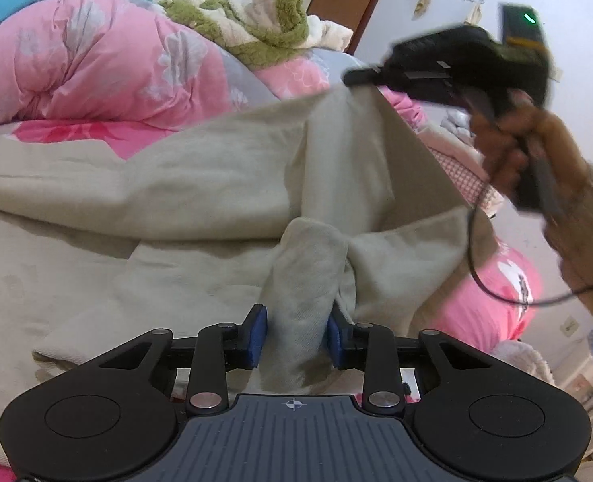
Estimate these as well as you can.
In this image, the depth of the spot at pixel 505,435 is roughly 4 cm.
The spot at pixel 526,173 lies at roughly 16 cm from the camera.
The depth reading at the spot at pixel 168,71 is 41 cm.
